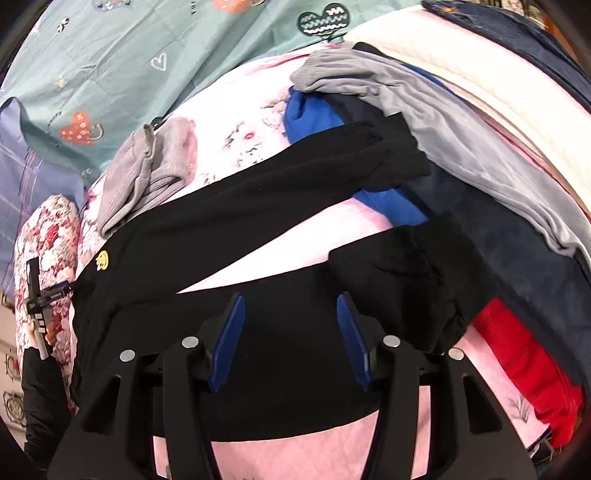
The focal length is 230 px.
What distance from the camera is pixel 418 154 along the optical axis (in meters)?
0.218

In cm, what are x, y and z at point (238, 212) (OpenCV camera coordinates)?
(-6.8, -3.5, 27.5)

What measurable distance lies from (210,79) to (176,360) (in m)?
0.601

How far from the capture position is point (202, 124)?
0.411m

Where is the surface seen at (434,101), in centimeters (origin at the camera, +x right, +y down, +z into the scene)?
(19.6, -19.3, 22.5)

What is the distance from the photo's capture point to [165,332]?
0.805 feet

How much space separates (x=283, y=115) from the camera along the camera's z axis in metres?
0.349

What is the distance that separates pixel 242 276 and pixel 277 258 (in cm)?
4.5

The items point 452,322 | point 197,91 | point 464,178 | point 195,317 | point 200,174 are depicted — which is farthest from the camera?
point 197,91

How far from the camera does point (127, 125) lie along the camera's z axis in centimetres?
46.1

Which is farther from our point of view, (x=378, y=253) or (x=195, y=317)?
(x=195, y=317)

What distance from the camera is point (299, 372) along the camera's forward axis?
178 millimetres

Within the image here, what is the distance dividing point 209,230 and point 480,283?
0.301 meters

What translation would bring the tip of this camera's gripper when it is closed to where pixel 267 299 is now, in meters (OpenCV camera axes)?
(-0.027, 0.022, 0.093)

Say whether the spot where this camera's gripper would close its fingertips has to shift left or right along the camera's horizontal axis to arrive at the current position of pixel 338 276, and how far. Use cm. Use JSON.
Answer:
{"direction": "right", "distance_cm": 3.8}

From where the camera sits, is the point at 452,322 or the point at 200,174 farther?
the point at 200,174

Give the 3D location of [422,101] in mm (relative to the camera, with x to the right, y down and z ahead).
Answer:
(179, -193, 232)

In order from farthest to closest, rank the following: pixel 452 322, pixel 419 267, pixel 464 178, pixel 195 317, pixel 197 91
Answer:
pixel 197 91 → pixel 195 317 → pixel 464 178 → pixel 419 267 → pixel 452 322

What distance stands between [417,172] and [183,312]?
318 millimetres

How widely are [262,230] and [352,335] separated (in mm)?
187

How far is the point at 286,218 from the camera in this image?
0.844 ft

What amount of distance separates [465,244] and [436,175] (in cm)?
9.5

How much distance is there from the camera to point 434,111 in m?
0.218

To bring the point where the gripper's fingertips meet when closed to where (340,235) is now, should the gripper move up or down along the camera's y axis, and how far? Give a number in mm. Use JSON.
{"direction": "up", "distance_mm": 43}

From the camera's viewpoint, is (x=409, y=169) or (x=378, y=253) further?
(x=409, y=169)

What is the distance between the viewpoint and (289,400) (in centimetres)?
16.7

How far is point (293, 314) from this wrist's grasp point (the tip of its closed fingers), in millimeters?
83
